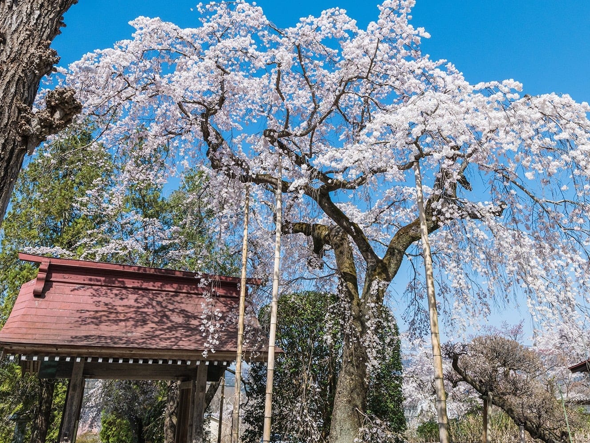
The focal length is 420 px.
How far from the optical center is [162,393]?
1252 cm

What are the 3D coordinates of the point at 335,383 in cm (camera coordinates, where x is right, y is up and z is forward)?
(92, -363, 937)

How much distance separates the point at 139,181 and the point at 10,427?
858cm

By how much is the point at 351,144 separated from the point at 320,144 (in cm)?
123

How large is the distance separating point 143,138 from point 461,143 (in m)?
6.00

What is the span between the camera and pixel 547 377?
11.1 m

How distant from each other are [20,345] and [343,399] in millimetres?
5021

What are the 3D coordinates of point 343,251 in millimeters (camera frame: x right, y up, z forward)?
(966, -590, 8236)

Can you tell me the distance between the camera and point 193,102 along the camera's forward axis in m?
7.41

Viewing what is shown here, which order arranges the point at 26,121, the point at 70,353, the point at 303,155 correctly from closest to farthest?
1. the point at 26,121
2. the point at 70,353
3. the point at 303,155

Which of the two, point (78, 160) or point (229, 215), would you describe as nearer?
point (229, 215)

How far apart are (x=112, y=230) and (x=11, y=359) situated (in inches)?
172

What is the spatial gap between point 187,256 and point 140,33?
6.97 metres

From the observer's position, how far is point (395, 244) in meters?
8.18

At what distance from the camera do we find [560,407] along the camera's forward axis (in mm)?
9793

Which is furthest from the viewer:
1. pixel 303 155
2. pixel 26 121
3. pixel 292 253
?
pixel 292 253

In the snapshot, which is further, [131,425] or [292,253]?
[131,425]

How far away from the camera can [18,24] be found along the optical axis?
3.57 m

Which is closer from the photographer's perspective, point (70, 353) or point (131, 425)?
point (70, 353)

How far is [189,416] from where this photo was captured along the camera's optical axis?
795 centimetres

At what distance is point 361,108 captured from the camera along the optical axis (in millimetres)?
9035

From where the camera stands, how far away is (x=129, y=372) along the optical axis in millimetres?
7961

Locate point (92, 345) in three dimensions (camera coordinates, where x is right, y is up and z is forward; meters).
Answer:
(-3.19, -1.96, 6.74)
